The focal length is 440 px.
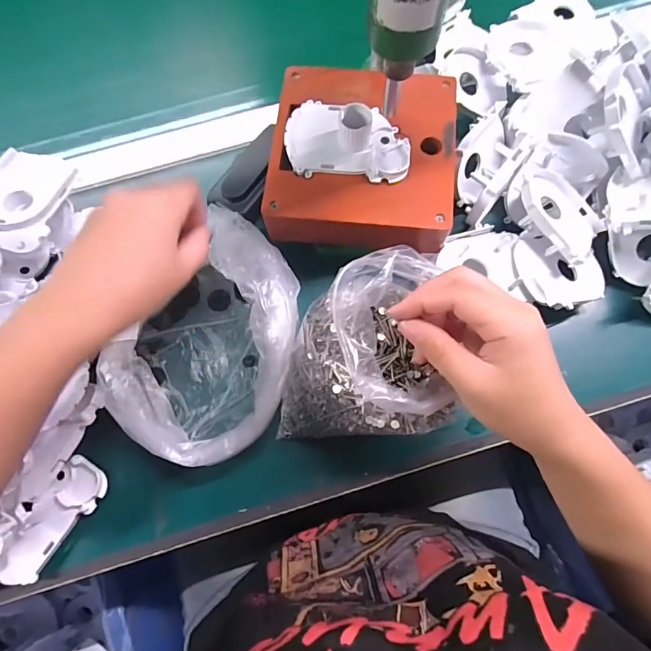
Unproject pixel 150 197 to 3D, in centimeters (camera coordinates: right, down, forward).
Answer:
(-10.0, -7.4, 25.0)

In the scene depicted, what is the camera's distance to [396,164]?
34.9 centimetres

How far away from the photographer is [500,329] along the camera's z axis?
23.2 centimetres

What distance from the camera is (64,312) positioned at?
0.752ft

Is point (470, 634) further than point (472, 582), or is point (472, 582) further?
point (472, 582)

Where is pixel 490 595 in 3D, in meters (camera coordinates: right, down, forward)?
(0.086, 0.142, 0.229)

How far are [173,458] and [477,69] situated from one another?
44.8cm

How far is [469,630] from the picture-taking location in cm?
21.0

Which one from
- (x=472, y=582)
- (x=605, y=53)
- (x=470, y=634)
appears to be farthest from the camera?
(x=605, y=53)

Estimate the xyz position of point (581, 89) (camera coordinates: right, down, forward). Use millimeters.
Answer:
(218, -201, 370)

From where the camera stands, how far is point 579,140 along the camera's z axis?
0.372m

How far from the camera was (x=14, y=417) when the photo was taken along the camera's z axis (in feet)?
0.748

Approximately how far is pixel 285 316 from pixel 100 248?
127 millimetres

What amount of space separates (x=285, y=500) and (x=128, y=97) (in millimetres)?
2030

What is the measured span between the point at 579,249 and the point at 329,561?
0.340 m

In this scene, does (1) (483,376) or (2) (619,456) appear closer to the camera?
(1) (483,376)

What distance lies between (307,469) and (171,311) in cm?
18.8

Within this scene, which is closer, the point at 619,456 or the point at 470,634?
the point at 470,634

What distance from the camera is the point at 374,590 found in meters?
0.289

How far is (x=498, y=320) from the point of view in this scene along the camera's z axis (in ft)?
0.764

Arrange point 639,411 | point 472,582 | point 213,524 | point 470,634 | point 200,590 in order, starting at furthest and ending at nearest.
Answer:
point 639,411 → point 200,590 → point 213,524 → point 472,582 → point 470,634

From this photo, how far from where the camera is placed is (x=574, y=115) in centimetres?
37.7

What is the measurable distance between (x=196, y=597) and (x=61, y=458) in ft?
0.848
